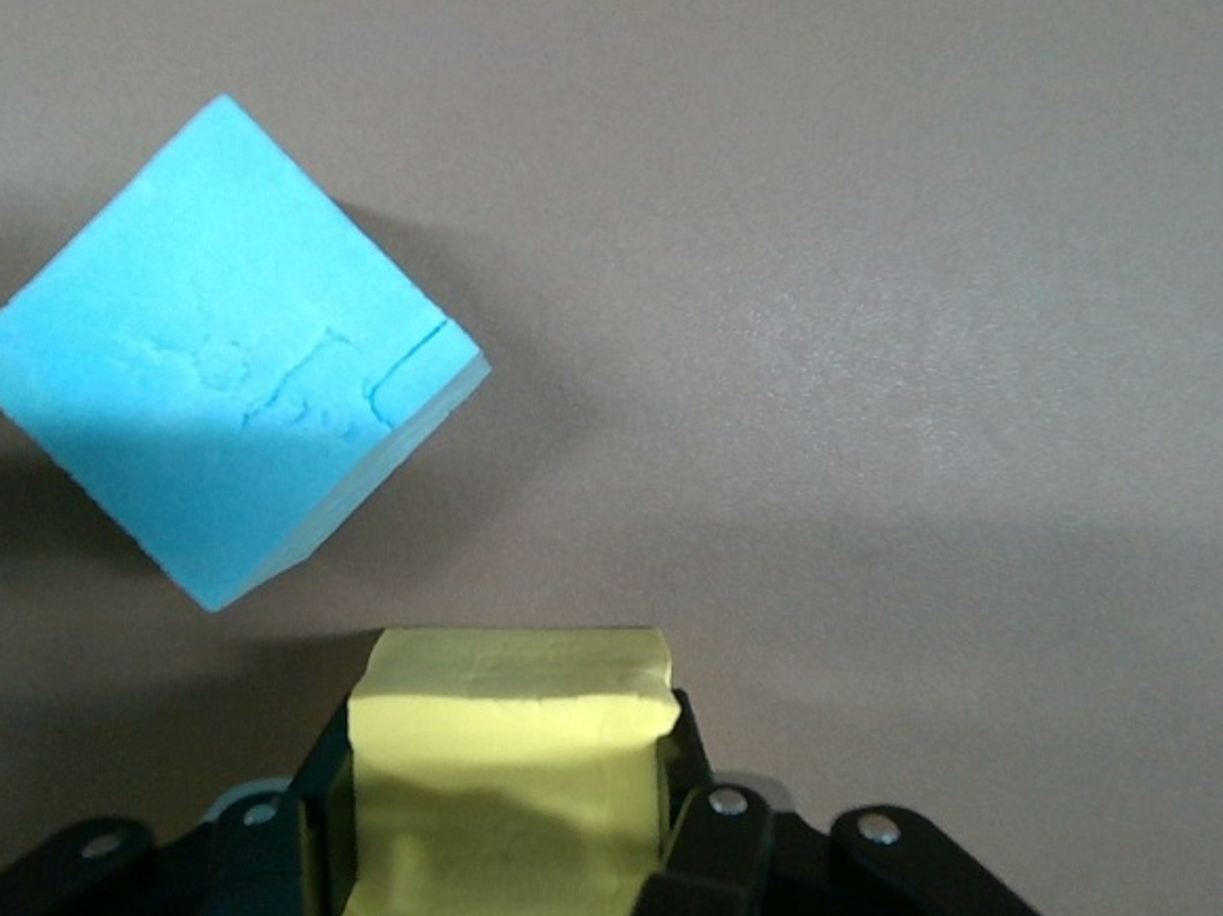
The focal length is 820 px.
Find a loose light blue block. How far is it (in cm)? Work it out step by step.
Pixel: (217, 409)
Opposite edges: (89, 496), (357, 228)
Size in pixels = √((357 − 89)² + (496 − 228)²) = 379 px
Real size ≈ 6.1 cm
Depth = focal length × real size / size in pixels = 820 × 6.1 / 379 = 13.2 cm
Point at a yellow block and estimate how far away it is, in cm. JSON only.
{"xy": [512, 746], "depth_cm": 12.9}
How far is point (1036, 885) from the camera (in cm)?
20.1
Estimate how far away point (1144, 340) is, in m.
0.201
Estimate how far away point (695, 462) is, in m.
0.195
